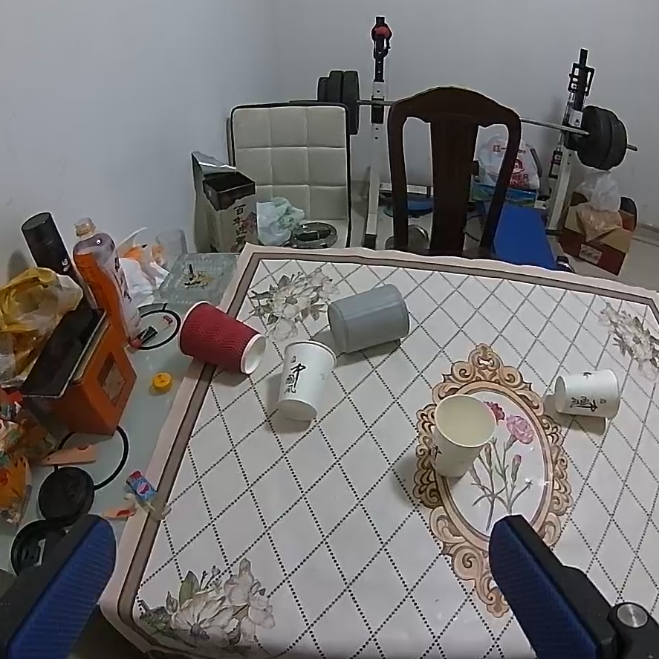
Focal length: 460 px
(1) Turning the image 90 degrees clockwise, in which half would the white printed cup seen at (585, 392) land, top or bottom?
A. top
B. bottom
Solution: B.
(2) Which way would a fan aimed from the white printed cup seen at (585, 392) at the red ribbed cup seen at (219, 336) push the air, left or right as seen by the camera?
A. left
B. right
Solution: A.
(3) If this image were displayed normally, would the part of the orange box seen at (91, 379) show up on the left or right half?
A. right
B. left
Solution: B.
